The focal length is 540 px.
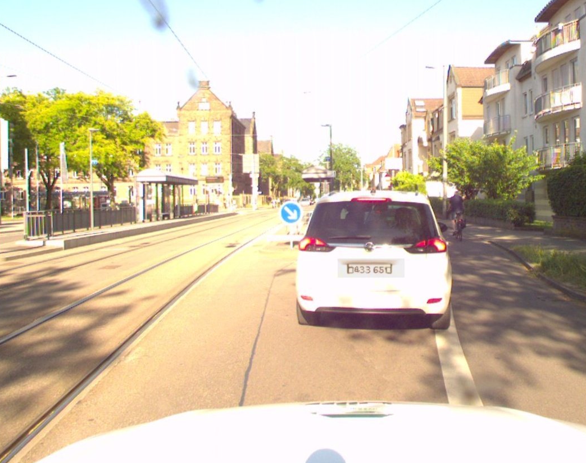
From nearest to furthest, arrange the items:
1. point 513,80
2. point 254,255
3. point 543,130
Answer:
point 254,255 → point 543,130 → point 513,80

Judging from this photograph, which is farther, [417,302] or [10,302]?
[10,302]

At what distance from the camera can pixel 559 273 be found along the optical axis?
9778 mm

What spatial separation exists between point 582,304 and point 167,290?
21.9ft

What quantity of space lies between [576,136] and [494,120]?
485 inches

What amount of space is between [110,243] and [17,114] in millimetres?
42737

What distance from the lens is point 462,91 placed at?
4771 cm

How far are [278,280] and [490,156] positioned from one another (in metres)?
21.6

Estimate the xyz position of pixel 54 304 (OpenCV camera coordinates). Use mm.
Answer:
(-3549, 1061, 8720)

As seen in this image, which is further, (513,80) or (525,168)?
(513,80)

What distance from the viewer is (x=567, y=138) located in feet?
86.2

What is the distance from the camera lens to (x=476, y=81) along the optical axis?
4793 centimetres

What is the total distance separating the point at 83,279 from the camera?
11.3m

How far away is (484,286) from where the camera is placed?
9275 mm

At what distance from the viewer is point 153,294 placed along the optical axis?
30.6ft

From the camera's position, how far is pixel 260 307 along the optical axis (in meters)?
7.81

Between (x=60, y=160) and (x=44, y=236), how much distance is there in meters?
36.3

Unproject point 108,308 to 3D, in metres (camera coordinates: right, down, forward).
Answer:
(-2.62, 1.07, 8.26)

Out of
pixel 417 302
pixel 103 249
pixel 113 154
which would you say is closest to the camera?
pixel 417 302

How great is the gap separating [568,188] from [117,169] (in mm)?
47355

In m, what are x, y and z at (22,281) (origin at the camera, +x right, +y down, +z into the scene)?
(-5.35, 0.96, 11.59)

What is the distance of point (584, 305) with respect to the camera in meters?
7.49

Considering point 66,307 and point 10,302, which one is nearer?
point 66,307
